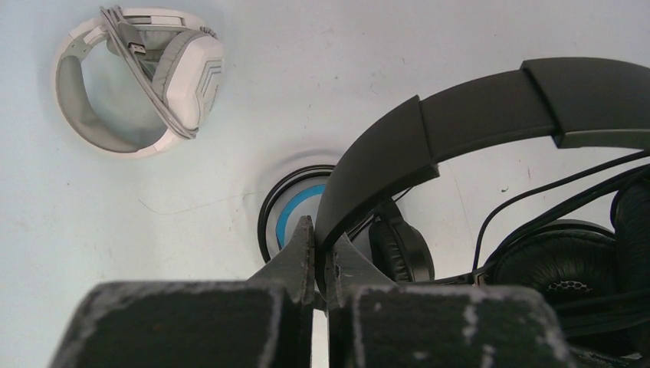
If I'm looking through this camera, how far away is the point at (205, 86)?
About 0.384 m.
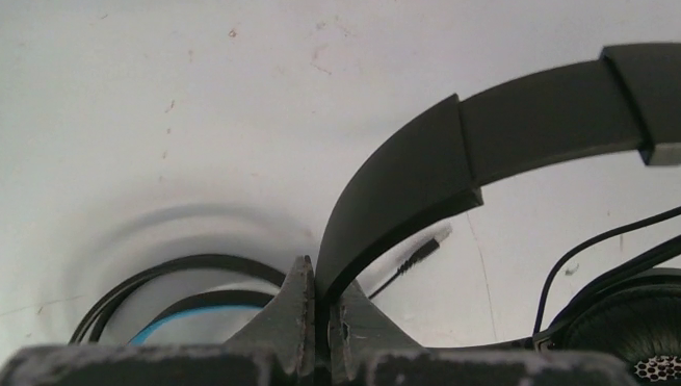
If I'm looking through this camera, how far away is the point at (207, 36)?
About 0.274 m.
